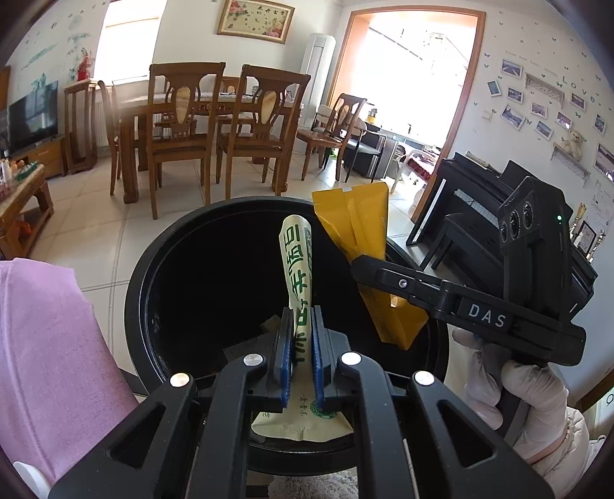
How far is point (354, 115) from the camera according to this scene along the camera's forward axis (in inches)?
83.59

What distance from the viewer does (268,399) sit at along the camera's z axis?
0.065 metres

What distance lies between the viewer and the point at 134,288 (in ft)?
0.456

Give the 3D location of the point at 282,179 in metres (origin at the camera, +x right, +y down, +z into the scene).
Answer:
(-0.149, -0.605, 1.770)

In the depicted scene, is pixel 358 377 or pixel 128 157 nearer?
pixel 358 377

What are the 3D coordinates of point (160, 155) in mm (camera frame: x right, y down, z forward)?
(-874, -628, 1176)

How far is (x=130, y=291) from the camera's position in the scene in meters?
0.137

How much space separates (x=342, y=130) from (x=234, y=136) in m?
1.501

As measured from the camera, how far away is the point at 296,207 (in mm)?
287

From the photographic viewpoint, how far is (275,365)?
0.253 feet

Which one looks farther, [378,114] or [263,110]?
[378,114]

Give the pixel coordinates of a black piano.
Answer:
[472,199]

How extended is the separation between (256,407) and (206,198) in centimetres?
164.9

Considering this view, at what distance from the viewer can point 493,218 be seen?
1.237 meters

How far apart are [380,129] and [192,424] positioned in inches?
122.60

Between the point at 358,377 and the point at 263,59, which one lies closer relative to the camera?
the point at 358,377

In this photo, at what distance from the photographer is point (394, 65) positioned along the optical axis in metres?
2.786

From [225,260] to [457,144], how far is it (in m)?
2.154
